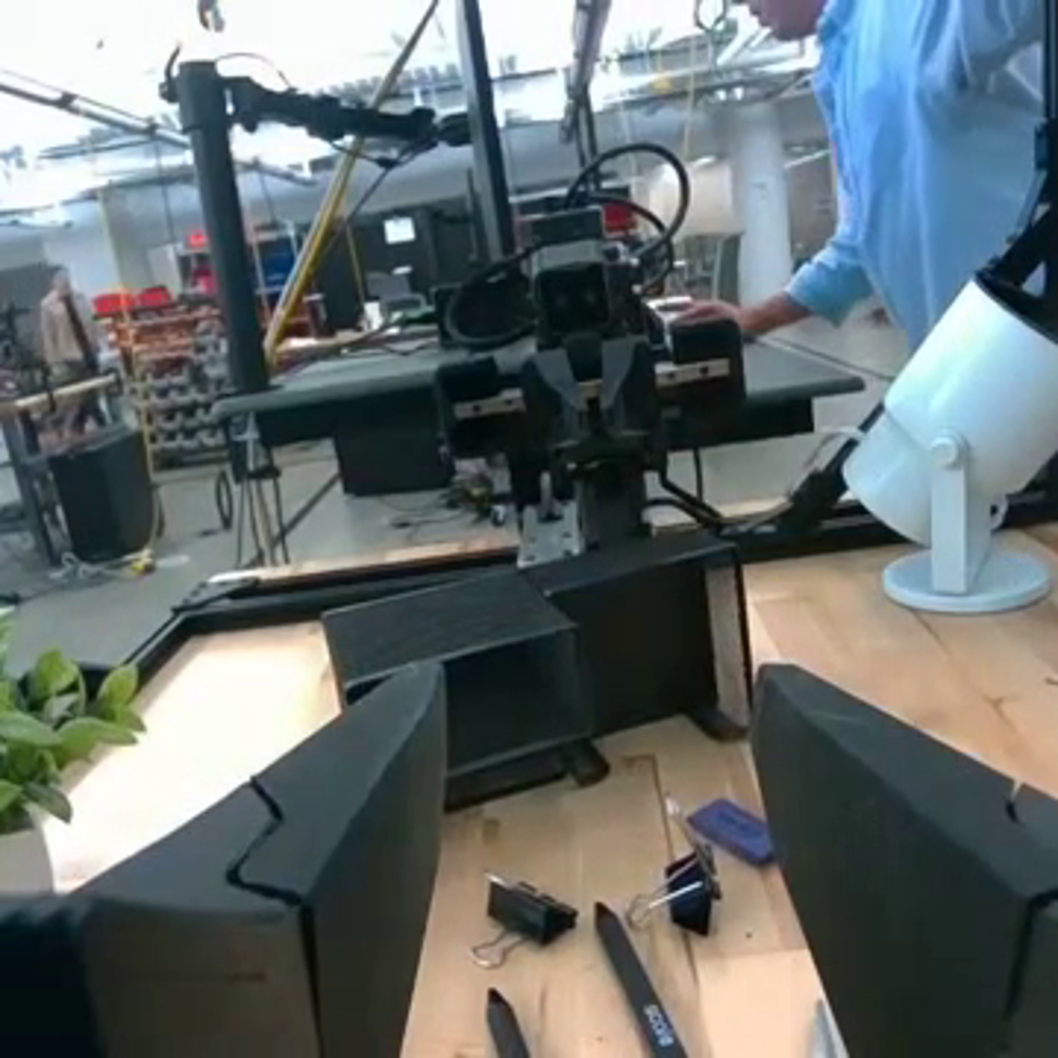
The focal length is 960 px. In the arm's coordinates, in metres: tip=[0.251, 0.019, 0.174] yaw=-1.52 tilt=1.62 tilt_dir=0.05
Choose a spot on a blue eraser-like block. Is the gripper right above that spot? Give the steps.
Blue eraser-like block: pixel (721, 821)
Where the gripper would land: below the picture
Error right in the picture ≈ 0.052 m
Error up in the picture ≈ 0.277 m
Picture right, in the arm's axes = (cos(yaw), sin(yaw)) = (cos(-1.52), sin(-1.52)) = (0.051, -0.999)
Picture up, in the arm's axes = (-sin(yaw), cos(yaw)) = (0.999, 0.051)
Move = error right × picture right + error up × picture up = 0.052 × (0.051, -0.999) + 0.277 × (0.999, 0.051) = (0.279, -0.038) m
Target = tip + move = (0.251, 0.019) + (0.279, -0.038) = (0.530, -0.019) m
Distance to move = √(0.279² + (-0.038)²) = 0.282 m
Lined up (within 0.02 m)? 0.282 ≥ 0.02, so no
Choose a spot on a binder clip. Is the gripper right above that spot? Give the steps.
Binder clip: pixel (530, 915)
Where the gripper would land: below the picture
Error right in the picture ≈ -0.036 m
Error up in the picture ≈ 0.224 m
Picture right, in the arm's axes = (cos(yaw), sin(yaw)) = (cos(-1.52), sin(-1.52)) = (0.051, -0.999)
Picture up, in the arm's axes = (-sin(yaw), cos(yaw)) = (0.999, 0.051)
Move = error right × picture right + error up × picture up = -0.036 × (0.051, -0.999) + 0.224 × (0.999, 0.051) = (0.222, 0.047) m
Target = tip + move = (0.251, 0.019) + (0.222, 0.047) = (0.473, 0.066) m
Distance to move = √(0.222² + 0.047²) = 0.227 m
Lined up (within 0.02 m)? 0.227 ≥ 0.02, so no
